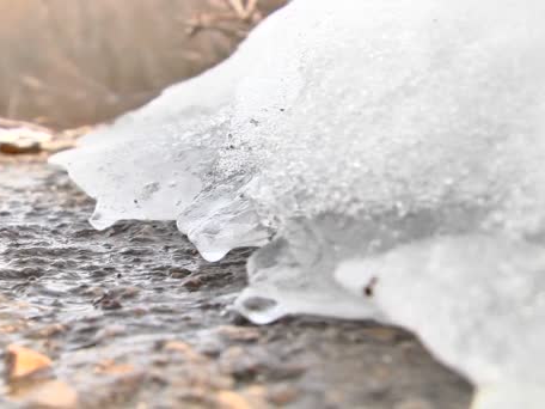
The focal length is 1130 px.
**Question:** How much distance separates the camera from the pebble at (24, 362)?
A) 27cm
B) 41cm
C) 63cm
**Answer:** A

